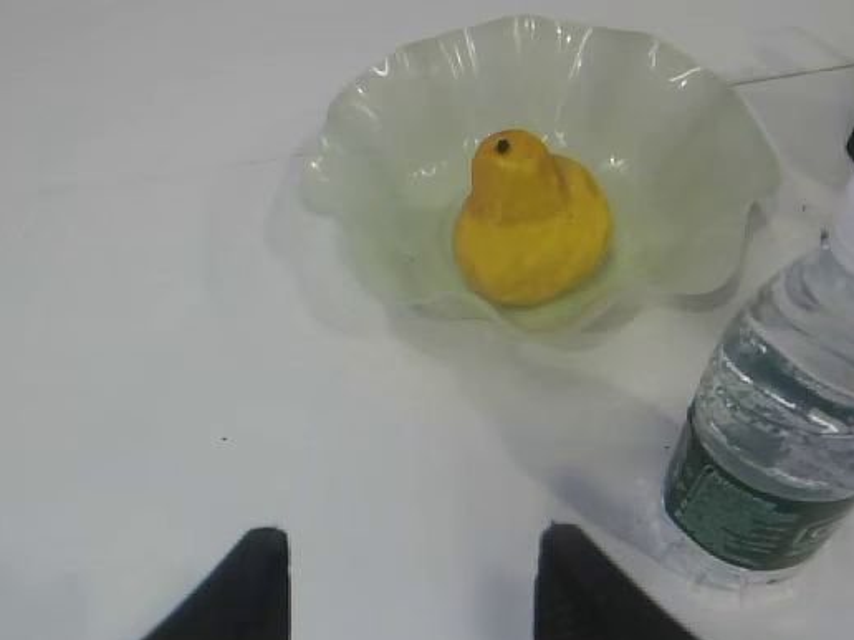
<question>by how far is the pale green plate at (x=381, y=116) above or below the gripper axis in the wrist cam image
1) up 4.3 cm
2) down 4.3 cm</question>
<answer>1</answer>
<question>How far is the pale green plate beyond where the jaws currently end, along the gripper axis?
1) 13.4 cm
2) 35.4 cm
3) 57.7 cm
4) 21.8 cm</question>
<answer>2</answer>
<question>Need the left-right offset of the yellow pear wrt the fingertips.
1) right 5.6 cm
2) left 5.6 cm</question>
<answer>1</answer>
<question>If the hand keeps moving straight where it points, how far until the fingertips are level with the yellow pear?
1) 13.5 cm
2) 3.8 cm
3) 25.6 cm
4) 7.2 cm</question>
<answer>3</answer>
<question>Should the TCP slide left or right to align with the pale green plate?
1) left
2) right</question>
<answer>1</answer>
